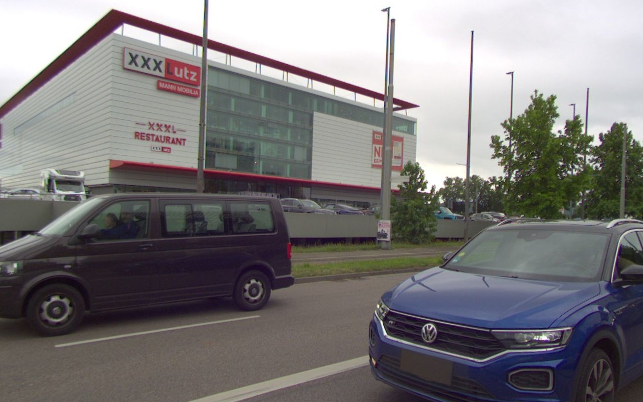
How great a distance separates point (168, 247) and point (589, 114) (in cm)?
3817

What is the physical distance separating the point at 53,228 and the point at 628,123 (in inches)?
1827

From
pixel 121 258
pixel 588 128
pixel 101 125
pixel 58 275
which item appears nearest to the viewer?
pixel 58 275

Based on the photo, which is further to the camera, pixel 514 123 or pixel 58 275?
pixel 514 123

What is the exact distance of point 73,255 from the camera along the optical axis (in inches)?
248

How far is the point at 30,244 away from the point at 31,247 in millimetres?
181

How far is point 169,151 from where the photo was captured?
75023 millimetres

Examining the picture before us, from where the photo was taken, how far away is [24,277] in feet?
19.5

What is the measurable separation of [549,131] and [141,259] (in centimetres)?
3236

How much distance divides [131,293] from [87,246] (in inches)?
34.8

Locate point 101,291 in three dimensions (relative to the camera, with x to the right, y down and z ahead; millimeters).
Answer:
(-3057, 1214, 6447)

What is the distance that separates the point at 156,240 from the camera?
7000mm

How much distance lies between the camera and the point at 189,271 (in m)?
7.25

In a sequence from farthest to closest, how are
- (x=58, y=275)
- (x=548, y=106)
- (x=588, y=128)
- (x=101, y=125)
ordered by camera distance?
1. (x=101, y=125)
2. (x=588, y=128)
3. (x=548, y=106)
4. (x=58, y=275)

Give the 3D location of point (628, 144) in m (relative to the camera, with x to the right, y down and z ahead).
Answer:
(26.46, -4.60, 41.49)

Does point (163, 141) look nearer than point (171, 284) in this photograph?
No

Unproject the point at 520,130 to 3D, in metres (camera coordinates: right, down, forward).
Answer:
(14.05, -4.79, 33.88)

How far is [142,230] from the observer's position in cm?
703

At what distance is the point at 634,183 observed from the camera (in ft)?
144

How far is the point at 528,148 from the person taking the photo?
1322 inches

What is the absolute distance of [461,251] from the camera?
486 centimetres

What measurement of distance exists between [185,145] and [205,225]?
239 ft

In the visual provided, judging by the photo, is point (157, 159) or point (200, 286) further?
point (157, 159)
